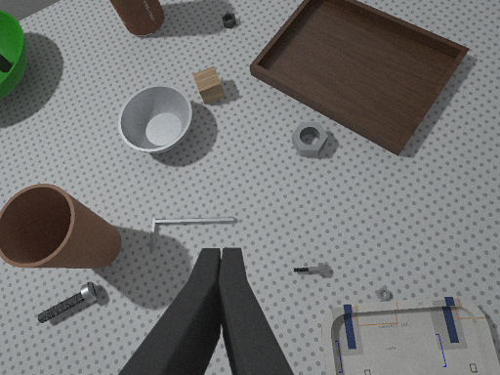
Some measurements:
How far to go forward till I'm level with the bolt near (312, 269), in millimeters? 176 millimeters
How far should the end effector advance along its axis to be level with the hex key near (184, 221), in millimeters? 225 millimeters
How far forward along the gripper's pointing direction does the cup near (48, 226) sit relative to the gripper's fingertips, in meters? 0.193 meters
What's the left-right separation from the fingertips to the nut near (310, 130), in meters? 0.073 meters to the right
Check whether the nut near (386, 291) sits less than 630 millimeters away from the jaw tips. Yes
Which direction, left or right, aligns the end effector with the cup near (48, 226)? Left
